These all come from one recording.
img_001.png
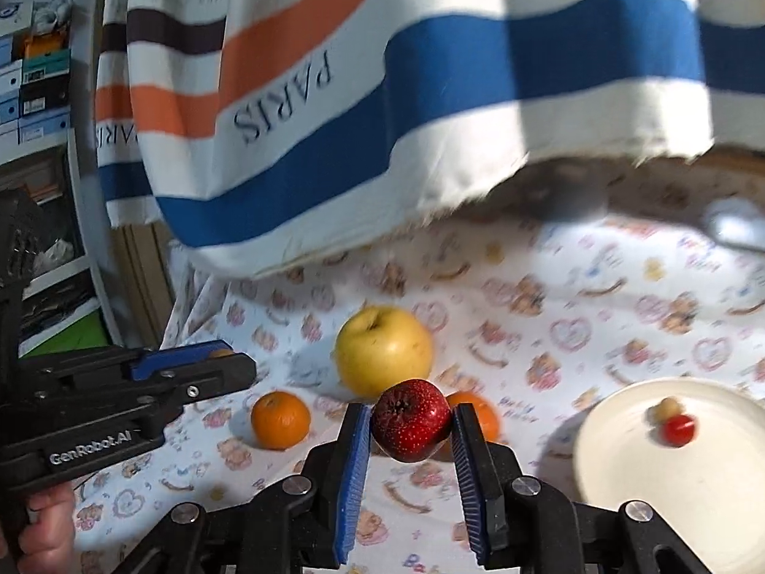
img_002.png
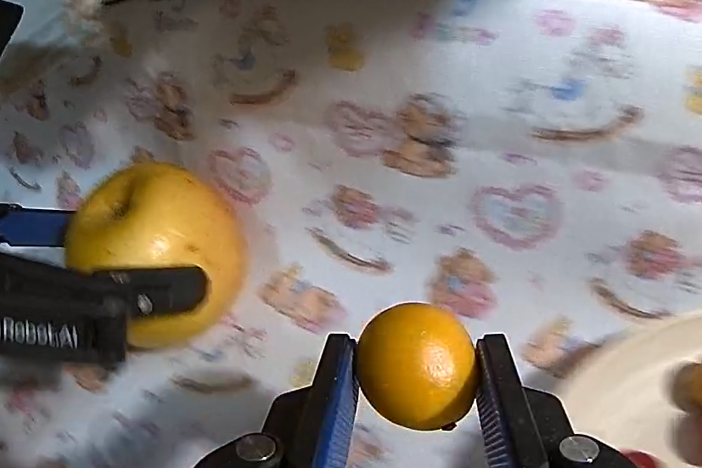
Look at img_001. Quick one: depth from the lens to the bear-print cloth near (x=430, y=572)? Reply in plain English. The bear-print cloth near (x=430, y=572) has a depth from the camera of 0.176 m.
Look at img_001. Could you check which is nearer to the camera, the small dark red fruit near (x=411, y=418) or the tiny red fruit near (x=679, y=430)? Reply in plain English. Of the small dark red fruit near (x=411, y=418) and the tiny red fruit near (x=679, y=430), the camera is closer to the small dark red fruit.
